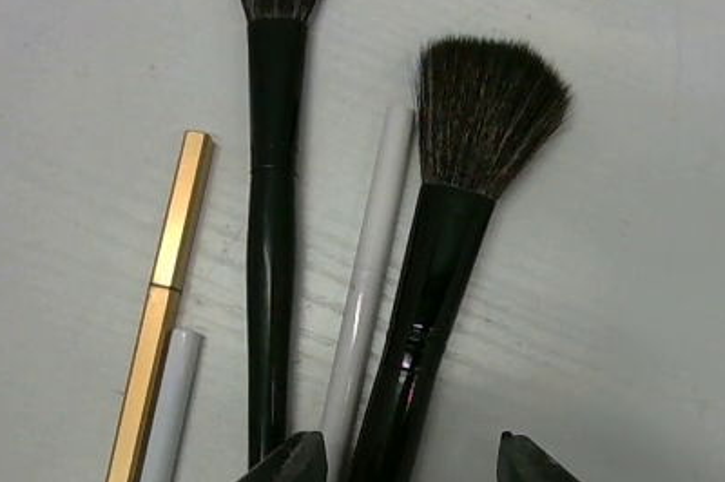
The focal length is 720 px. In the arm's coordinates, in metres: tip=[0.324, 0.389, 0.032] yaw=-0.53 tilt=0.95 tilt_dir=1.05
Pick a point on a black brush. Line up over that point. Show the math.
Black brush: at (493, 100)
Where the gripper would land: (411, 446)
Error right in the image ≈ 0.021 m
Error up in the image ≈ 0.083 m
Image right, in the arm's axes = (cos(yaw), sin(yaw)) = (cos(-0.53), sin(-0.53)) = (0.863, -0.506)
Image up, in the arm's axes = (-sin(yaw), cos(yaw)) = (0.506, 0.863)
Move = error right · image right + error up · image up = 0.021 · (0.863, -0.506) + 0.083 · (0.506, 0.863) = (0.060, 0.061) m
Target = tip + move = (0.324, 0.389) + (0.060, 0.061) = (0.384, 0.450) m
Distance to move = √(0.060² + 0.061²) = 0.086 m
Lined up to begin with (within 0.02 m)? 0.086 ≥ 0.02, so no
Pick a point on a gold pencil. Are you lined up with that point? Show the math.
Gold pencil: at (180, 231)
Where the gripper would land: (411, 446)
Error right in the image ≈ -0.056 m
Error up in the image ≈ 0.053 m
Image right, in the arm's axes = (cos(yaw), sin(yaw)) = (cos(-0.53), sin(-0.53)) = (0.863, -0.506)
Image up, in the arm's axes = (-sin(yaw), cos(yaw)) = (0.506, 0.863)
Move = error right · image right + error up · image up = -0.056 · (0.863, -0.506) + 0.053 · (0.506, 0.863) = (-0.022, 0.074) m
Target = tip + move = (0.324, 0.389) + (-0.022, 0.074) = (0.302, 0.463) m
Distance to move = √((-0.022)² + 0.074²) = 0.077 m
Lined up (within 0.02 m)? 0.077 ≥ 0.02, so no
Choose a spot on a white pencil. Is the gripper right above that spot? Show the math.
White pencil: at (361, 312)
Where the gripper would land: (411, 446)
Error right in the image ≈ -0.012 m
Error up in the image ≈ 0.032 m
Image right, in the arm's axes = (cos(yaw), sin(yaw)) = (cos(-0.53), sin(-0.53)) = (0.863, -0.506)
Image up, in the arm's axes = (-sin(yaw), cos(yaw)) = (0.506, 0.863)
Move = error right · image right + error up · image up = -0.012 · (0.863, -0.506) + 0.032 · (0.506, 0.863) = (0.006, 0.034) m
Target = tip + move = (0.324, 0.389) + (0.006, 0.034) = (0.330, 0.423) m
Distance to move = √(0.006² + 0.034²) = 0.035 m
Lined up (within 0.02 m)? 0.035 ≥ 0.02, so no
